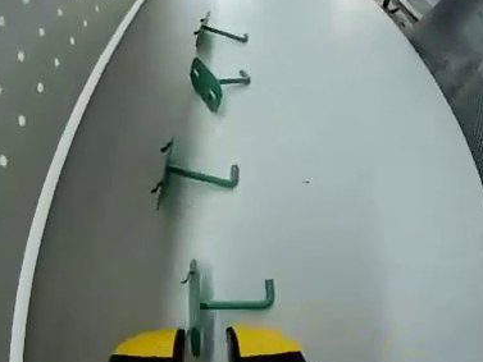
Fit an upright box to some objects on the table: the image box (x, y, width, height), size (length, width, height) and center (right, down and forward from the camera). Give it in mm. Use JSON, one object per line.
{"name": "green metal hook", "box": [190, 58, 61, 55], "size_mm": [44, 39, 21], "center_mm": [-9, -70, 182]}

